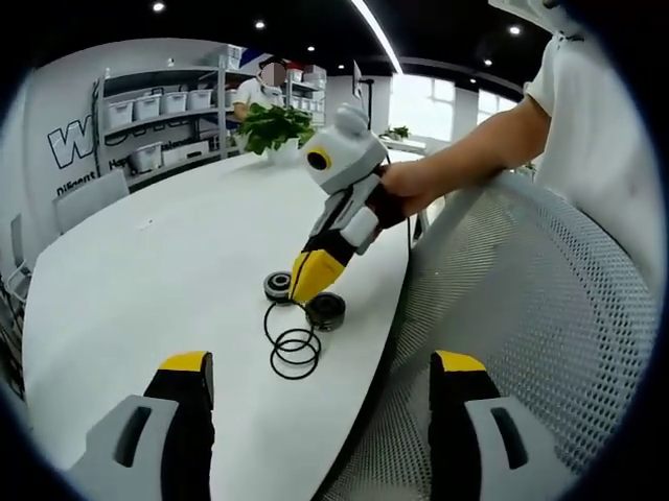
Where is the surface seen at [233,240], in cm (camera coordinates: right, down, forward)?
(-17.2, -2.7, 36.5)

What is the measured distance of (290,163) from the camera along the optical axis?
0.935 metres

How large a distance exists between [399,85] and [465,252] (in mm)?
6000

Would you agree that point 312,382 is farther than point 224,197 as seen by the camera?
No

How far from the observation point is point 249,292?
0.259 metres

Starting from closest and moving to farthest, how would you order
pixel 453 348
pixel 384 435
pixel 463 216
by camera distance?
pixel 384 435 → pixel 453 348 → pixel 463 216

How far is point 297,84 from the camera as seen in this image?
9.979 feet

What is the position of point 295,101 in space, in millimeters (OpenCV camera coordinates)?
(-651, -2810, 3289)

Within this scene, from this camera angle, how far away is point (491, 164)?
218mm

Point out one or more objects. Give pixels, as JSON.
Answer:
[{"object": "rings", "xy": [295, 348]}, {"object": "mesh chair", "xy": [502, 314]}]

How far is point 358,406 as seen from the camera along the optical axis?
150mm

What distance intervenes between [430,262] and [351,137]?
205 mm

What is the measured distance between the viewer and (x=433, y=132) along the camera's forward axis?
4412 millimetres

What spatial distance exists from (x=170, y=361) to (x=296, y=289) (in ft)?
0.382

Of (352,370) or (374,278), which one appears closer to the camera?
(352,370)

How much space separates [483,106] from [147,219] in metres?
6.357

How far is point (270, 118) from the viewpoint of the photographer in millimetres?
777

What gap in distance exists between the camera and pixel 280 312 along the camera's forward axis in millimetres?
236
